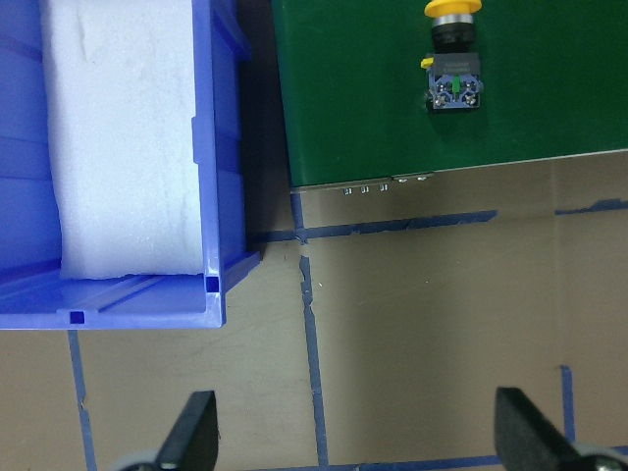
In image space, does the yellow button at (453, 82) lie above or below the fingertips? above
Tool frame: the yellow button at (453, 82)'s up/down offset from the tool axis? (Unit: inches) up by 5.9
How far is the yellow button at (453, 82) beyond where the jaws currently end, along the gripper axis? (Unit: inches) 7.6
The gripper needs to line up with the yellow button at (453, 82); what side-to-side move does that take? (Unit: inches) right by 3.4
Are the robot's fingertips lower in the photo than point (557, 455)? no
